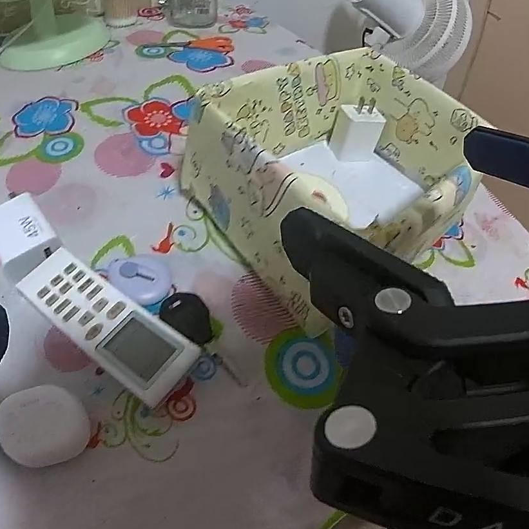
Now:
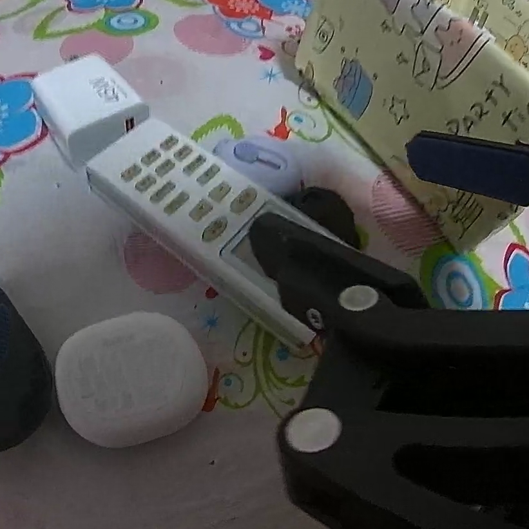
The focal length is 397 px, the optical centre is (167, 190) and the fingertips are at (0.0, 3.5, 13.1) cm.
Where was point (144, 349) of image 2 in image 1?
[45, 409]
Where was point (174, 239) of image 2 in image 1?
[68, 338]
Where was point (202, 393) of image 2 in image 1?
[85, 437]
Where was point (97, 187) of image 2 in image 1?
[24, 300]
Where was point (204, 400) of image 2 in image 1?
[88, 441]
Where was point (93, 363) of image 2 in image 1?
[14, 416]
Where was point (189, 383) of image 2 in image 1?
[74, 431]
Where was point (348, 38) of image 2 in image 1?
[209, 169]
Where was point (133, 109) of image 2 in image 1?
[48, 242]
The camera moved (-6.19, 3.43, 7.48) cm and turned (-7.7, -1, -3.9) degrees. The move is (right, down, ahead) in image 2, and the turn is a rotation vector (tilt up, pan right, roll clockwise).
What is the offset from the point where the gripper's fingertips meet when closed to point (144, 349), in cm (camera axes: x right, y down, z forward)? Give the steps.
Match in image 1: (45, 409)
Lens distortion: too large to triangulate
Estimated depth ≈ 12.5 cm
Right of the camera ≈ -0.8 cm
Down from the camera ≈ 5.3 cm
Offset = (right, down, depth) - fingertips = (-0.8, 5.3, 12.5) - (0.0, 3.5, 13.1) = (-0.8, 1.8, -0.6) cm
Is that point where the fingertips would close? maybe
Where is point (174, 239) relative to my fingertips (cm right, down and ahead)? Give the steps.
Match in image 1: (68, 338)
Lens distortion: too large to triangulate
Estimated depth ≈ 15.2 cm
Right of the camera = (x - centre x) * depth / focal length = (174 - 167) * 15.2 / 397 = 0.3 cm
Down from the camera = (y - centre y) * depth / focal length = (239 - 190) * 15.2 / 397 = 1.9 cm
Offset = (right, down, depth) - fingertips = (0.3, 1.9, 15.2) - (0.0, 3.5, 13.1) = (0.3, -1.6, 2.1) cm
Is that point where the fingertips would close? no
